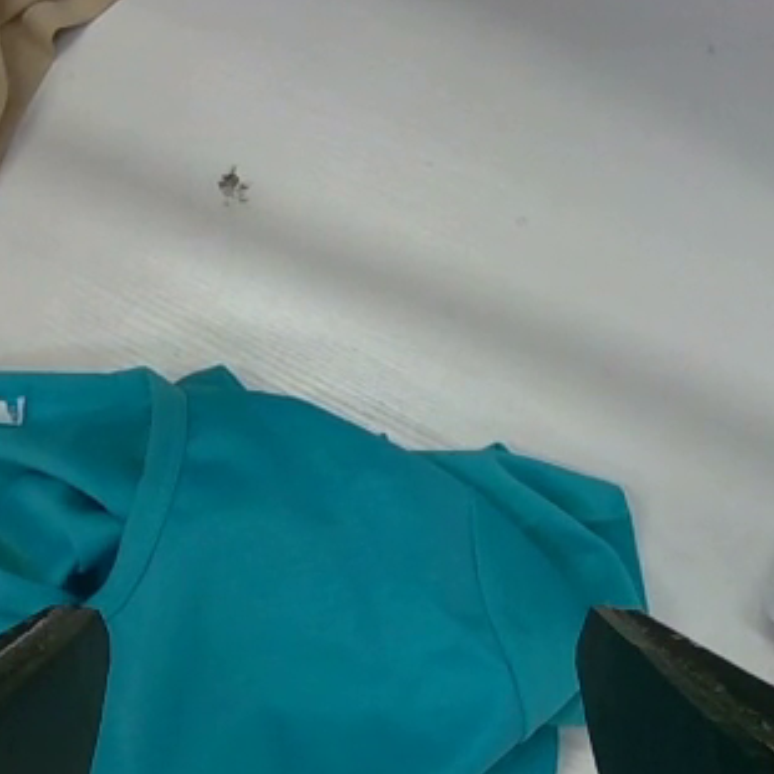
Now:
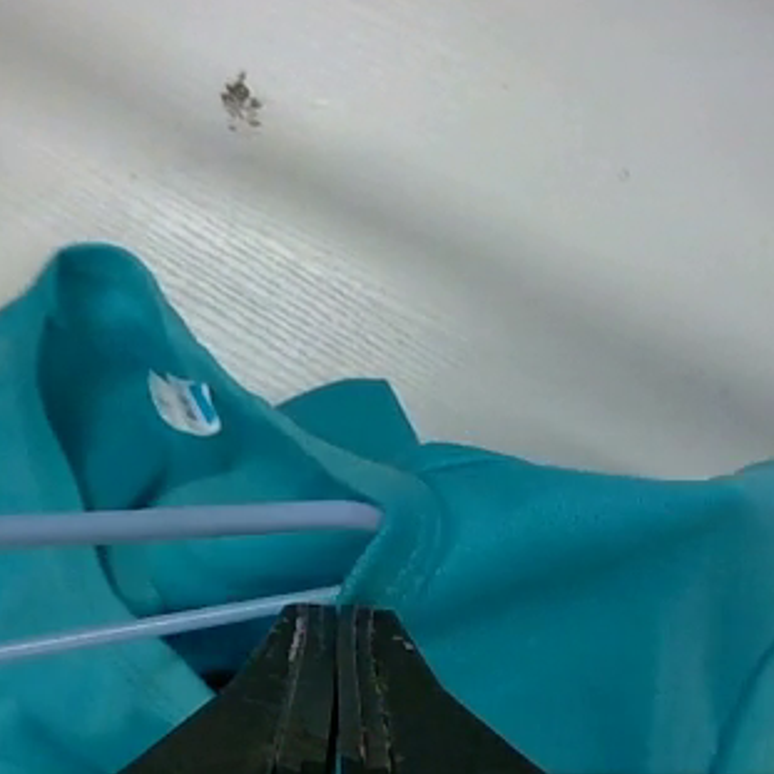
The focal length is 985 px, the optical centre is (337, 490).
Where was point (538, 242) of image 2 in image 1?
[458, 271]
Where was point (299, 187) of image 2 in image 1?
[276, 243]
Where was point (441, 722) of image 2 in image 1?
on the gripper
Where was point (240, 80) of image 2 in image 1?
[232, 172]
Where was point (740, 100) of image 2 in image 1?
[606, 162]
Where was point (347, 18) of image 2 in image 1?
[310, 125]
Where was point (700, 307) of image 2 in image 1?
[585, 310]
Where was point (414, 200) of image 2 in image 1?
[362, 247]
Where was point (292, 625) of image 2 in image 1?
on the gripper
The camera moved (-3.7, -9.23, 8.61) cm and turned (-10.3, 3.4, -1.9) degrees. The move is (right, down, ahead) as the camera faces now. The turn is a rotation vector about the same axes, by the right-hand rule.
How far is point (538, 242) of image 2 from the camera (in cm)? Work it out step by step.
Match in image 1: (458, 271)
Lens distortion: small
With the camera's turn undone = (458, 271) rotated by (10.3, -3.4, 1.9) degrees = (415, 81)
Shift in y = 81 - 242 = -161 px
Pixels from centre = 81 - 490 = -409 px
Depth = (focal length × move down - pixels from centre × move ahead) / shift = (985 × (-9.23) - (-409) × 8.61) / (-161) = (-9091.55 - (-3521.49)) / (-161) = -5570.06 / (-161) = 34.6 cm
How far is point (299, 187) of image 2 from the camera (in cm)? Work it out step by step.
Match in image 1: (276, 243)
Lens distortion: small
With the camera's turn undone = (276, 243) rotated by (10.3, -3.4, 1.9) degrees = (223, 39)
Shift in y = 39 - 187 = -148 px
Pixels from centre = 39 - 490 = -451 px
Depth = (focal length × move down - pixels from centre × move ahead) / shift = (985 × (-9.23) - (-451) × 8.61) / (-148) = (-9091.55 - (-3883.11)) / (-148) = -5208.44 / (-148) = 35.2 cm
